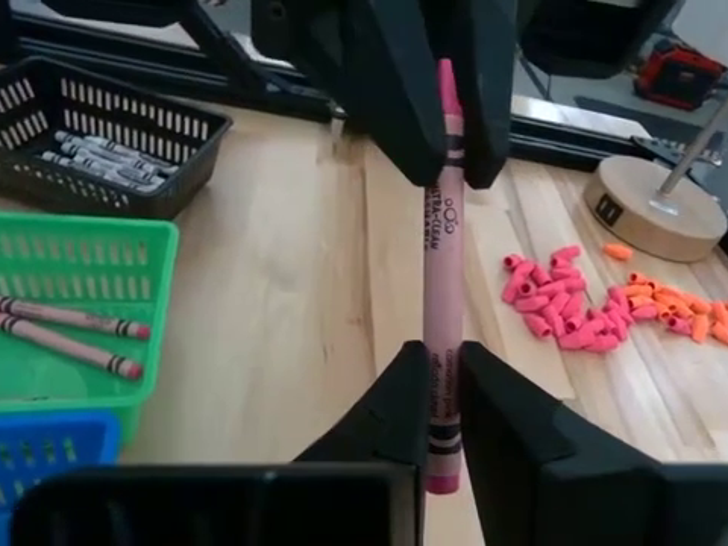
Q: How would you describe where the magenta-pink crayon is, relative to the fingers, on all three gripper axes?
(1) left by 0.3 cm; up by 2.5 cm; forward by 0.5 cm
(2) left by 0.3 cm; down by 2.5 cm; forward by 0.5 cm
A: 1
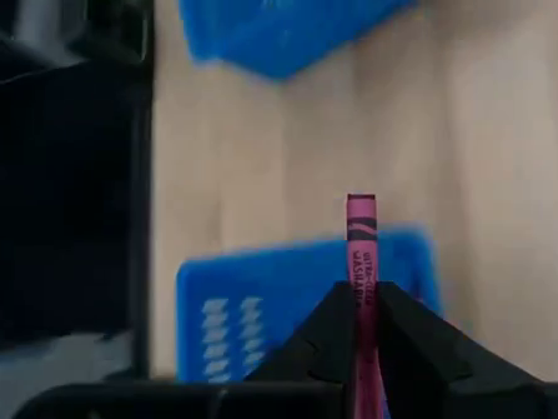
Q: How would you describe where the magenta crayon at (360, 244) is, relative to the fingers, on all three gripper axes?
A: Left by 0.4 cm; up by 1.7 cm; back by 0.5 cm.
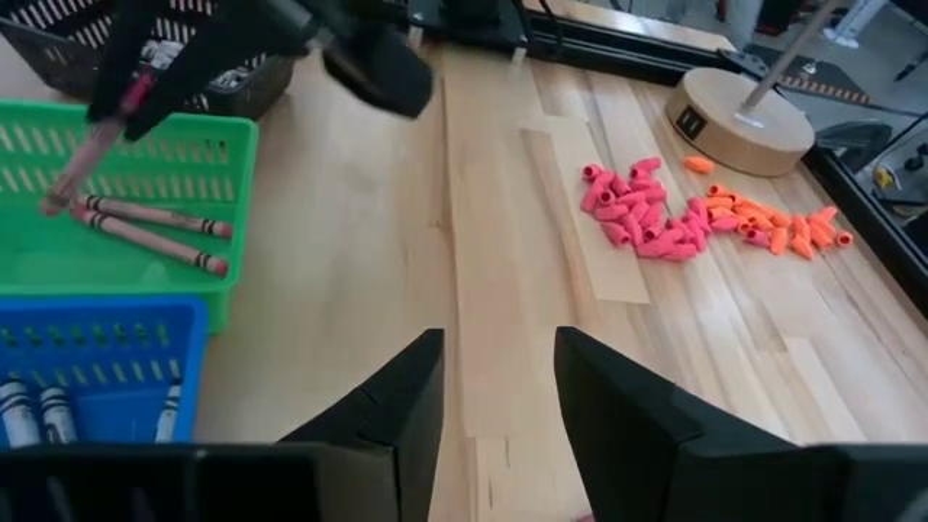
Q: How would you describe where the pink crayon at (105, 145) is, relative to the fingers, on all three gripper axes?
(1) left by 14.7 cm; up by 3.6 cm; forward by 8.6 cm
(2) right by 14.7 cm; up by 3.6 cm; forward by 8.6 cm
(3) left by 14.7 cm; down by 3.6 cm; forward by 8.6 cm
(4) right by 14.7 cm; down by 3.6 cm; forward by 8.6 cm
A: 1
